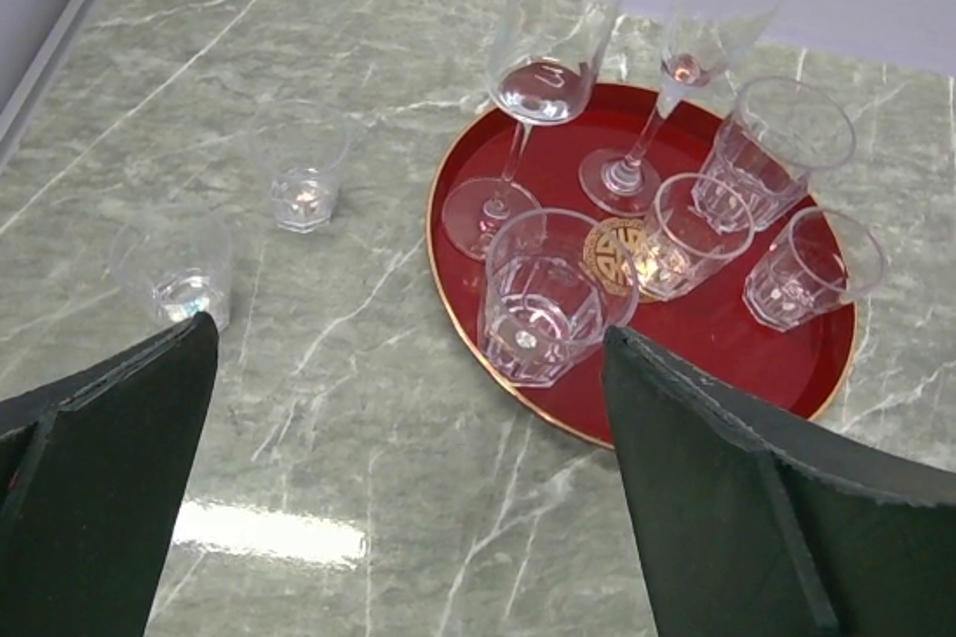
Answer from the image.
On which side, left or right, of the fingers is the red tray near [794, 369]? Right.
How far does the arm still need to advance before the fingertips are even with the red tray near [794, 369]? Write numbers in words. Fifteen centimetres.
